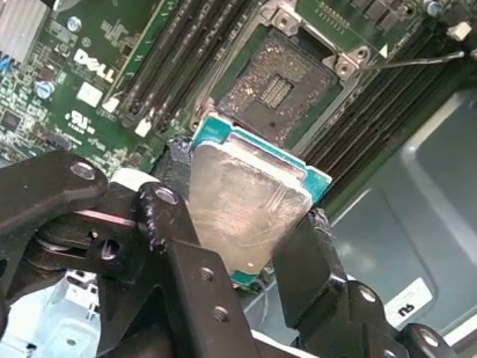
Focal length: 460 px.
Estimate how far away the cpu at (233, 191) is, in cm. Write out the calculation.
Physical size ≈ 4.1 cm
Edges: (190, 157), (286, 232)
Size in the image = √((286 − 190)² + (232 − 157)²) = 122 px
Depth = focal length × physical size ÷ size in the image = 460 × 4.1 ÷ 122 = 15.5 cm
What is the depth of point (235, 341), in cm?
7.4
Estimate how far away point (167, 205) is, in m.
0.108
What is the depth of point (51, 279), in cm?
9.9
